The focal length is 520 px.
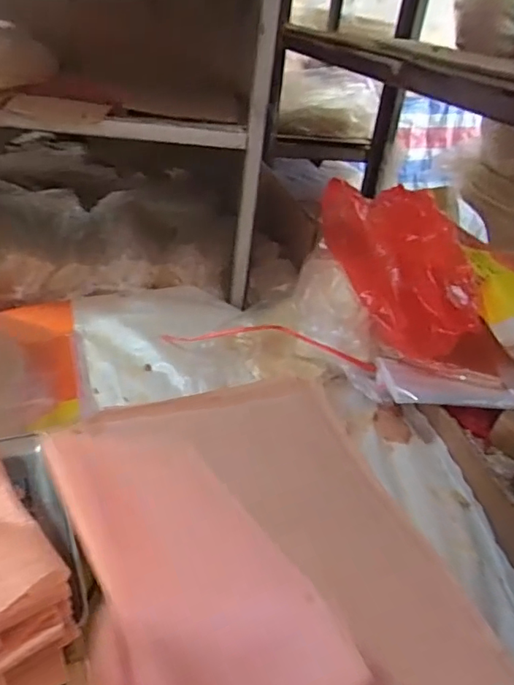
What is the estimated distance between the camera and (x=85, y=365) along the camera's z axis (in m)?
0.843

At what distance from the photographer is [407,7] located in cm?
155.2

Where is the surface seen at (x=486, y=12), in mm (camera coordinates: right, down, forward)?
(425, -611, 971)

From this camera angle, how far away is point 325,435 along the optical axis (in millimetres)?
776

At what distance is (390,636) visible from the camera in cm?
55.9

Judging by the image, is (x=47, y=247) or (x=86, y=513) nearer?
(x=86, y=513)

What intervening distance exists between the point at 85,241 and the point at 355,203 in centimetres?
56.3

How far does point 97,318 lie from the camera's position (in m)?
0.956

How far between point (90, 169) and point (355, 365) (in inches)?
48.12

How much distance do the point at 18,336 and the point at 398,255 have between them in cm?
63.3

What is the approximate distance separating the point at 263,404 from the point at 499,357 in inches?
15.36

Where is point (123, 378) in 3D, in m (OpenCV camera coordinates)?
(-0.210, 0.057, 0.826)

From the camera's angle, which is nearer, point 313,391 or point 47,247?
point 313,391

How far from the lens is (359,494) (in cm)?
68.9

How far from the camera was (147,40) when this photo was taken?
46.77 inches

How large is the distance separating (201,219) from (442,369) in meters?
0.801

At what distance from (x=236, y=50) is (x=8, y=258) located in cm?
66.0

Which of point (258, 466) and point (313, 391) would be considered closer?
point (258, 466)

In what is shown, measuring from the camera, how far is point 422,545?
0.614 meters

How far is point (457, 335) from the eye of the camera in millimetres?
784

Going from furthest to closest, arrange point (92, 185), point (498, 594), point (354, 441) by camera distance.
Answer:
point (92, 185), point (354, 441), point (498, 594)

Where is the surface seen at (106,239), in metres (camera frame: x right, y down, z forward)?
(-0.313, -0.214, 1.094)

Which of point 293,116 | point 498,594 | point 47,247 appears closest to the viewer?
point 498,594
